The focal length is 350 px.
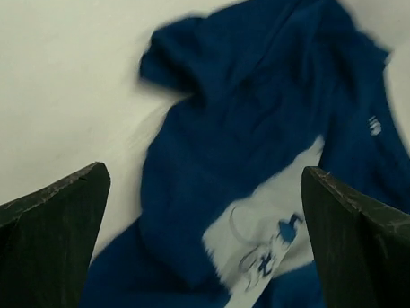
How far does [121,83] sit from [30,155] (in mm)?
109

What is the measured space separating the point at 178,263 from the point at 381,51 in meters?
0.321

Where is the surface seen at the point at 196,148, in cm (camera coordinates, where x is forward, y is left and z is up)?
(35.1, 0.9, 0.6)

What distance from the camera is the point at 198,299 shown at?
0.317 metres

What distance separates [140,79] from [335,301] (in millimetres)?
298

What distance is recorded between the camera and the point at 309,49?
0.380m

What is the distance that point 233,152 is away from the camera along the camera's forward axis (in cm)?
35.5

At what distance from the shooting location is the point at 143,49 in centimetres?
36.3

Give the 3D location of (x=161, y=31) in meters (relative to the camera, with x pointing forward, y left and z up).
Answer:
(0.347, 0.043, 0.123)

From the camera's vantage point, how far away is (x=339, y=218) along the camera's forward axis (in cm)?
10.3

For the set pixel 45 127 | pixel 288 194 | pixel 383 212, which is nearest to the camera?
pixel 383 212

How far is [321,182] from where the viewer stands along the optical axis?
12.2cm

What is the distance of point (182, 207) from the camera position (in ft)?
1.096

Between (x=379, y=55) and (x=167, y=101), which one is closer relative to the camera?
(x=167, y=101)

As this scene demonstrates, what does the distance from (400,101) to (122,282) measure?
37.7cm

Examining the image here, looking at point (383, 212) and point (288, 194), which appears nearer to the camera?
point (383, 212)

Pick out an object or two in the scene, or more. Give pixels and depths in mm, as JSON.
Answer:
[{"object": "shirt", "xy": [249, 121], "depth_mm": 363}]

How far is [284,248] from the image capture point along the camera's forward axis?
355 mm
